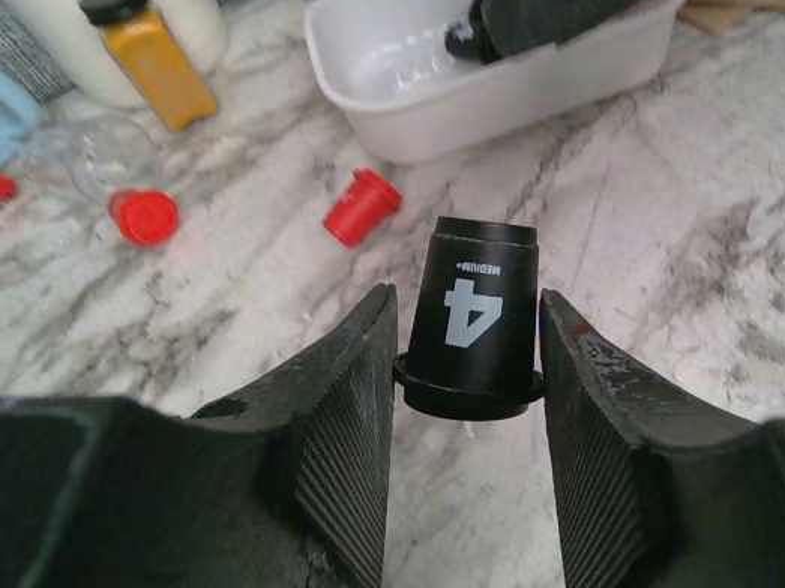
### Wider than 2 inches? I mean the black coffee capsule at (466, 369).
no

### Distance, the black coffee capsule at (466, 369) to the white basket at (418, 104), in inches? Roughly is fine.
About 9 inches apart.

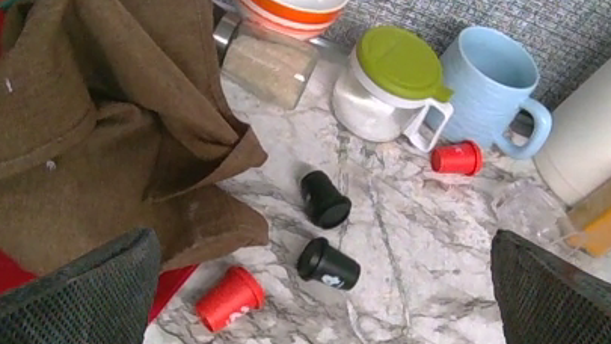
### Wider than 2.1 inches? I mean the red coffee capsule at (236, 294).
no

### Distance, the brown cloth at (98, 133) to the red coffee capsule at (236, 294), in inches? Roughly is fine.
About 6 inches apart.

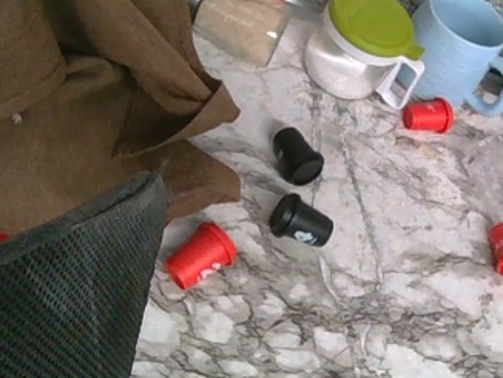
### Distance, the brown cloth at (67, 84) to the red coffee capsule at (210, 249), in inches? Roughly is fine.
About 6 inches apart.

